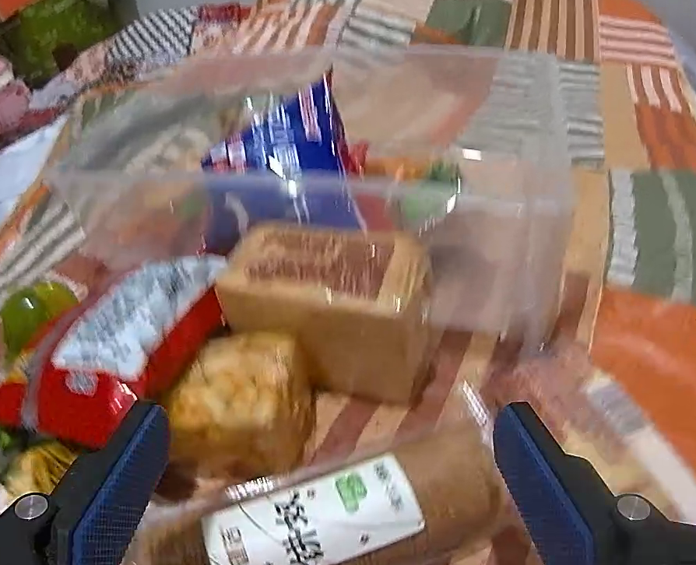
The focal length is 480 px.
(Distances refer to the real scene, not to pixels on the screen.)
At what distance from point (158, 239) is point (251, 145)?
71 mm

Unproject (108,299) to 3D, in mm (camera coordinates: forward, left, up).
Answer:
(173, 94, -6)

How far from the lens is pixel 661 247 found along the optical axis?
21.3 centimetres

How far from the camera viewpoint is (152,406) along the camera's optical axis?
10.3 cm

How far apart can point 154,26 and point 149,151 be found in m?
0.85

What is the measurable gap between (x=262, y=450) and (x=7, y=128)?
3.654ft

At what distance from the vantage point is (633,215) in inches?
9.10

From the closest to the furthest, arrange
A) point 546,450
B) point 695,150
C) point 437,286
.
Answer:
point 546,450, point 437,286, point 695,150

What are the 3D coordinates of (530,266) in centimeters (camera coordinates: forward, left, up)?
(16.6, -6.6, 0.6)

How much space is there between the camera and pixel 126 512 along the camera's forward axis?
3.21 inches

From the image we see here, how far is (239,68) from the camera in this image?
1.022 feet

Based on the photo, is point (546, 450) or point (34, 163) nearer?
point (546, 450)

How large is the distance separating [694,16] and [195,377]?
1.84 m

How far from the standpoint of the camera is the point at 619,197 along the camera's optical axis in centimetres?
24.6

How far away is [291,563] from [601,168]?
30.2 cm

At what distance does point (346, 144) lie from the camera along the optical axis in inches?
8.57

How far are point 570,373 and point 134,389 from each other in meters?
0.15

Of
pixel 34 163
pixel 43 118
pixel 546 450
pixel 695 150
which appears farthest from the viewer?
pixel 43 118

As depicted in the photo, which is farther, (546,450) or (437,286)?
(437,286)

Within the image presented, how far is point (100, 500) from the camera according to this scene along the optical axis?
0.238 ft

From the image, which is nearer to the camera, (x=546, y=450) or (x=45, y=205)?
(x=546, y=450)

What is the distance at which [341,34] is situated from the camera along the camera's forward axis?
510mm

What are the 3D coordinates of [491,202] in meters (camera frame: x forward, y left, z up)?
(0.152, -0.047, 0.026)
